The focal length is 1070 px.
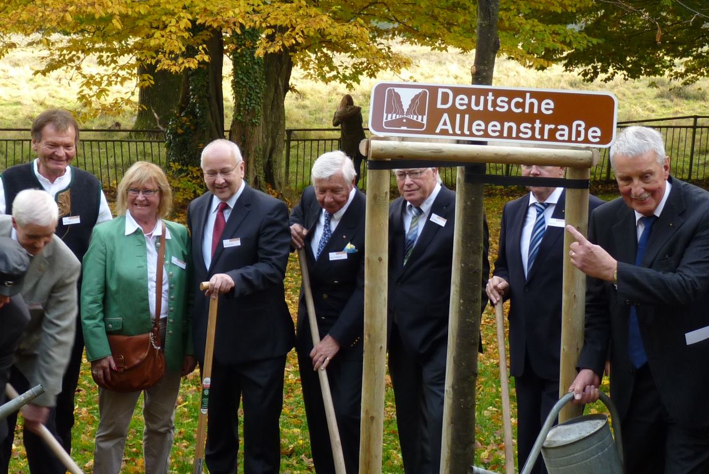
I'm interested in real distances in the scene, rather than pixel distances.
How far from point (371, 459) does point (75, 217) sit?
247 centimetres

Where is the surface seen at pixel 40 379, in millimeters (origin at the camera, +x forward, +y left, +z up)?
(5123, 1491, -677)

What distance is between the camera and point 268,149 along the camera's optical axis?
1688 cm

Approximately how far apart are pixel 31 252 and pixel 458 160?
2.13 meters

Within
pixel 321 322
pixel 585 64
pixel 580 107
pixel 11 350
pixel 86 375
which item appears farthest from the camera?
pixel 585 64

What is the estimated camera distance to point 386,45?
15.8 m

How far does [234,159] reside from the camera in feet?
18.9

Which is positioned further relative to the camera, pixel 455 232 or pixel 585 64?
pixel 585 64

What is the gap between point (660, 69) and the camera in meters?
20.1

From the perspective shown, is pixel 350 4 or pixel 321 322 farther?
pixel 350 4

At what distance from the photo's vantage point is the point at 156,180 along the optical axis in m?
5.62

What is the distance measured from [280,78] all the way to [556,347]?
12441 millimetres

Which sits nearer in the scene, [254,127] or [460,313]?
[460,313]

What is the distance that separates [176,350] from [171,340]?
7 centimetres

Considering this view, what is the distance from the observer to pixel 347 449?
19.5ft

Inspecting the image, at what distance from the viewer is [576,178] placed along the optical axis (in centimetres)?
413

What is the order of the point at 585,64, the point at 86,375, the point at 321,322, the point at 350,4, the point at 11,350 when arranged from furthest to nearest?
1. the point at 585,64
2. the point at 350,4
3. the point at 86,375
4. the point at 321,322
5. the point at 11,350

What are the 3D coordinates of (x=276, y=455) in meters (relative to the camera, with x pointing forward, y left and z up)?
(5.95, 0.43, -1.21)

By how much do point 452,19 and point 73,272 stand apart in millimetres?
10954

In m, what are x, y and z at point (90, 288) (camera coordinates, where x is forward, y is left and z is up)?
(5.56, 1.37, -0.27)

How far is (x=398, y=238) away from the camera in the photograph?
5951 millimetres

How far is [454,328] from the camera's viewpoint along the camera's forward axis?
14.4 ft

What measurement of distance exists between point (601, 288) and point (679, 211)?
0.50 metres
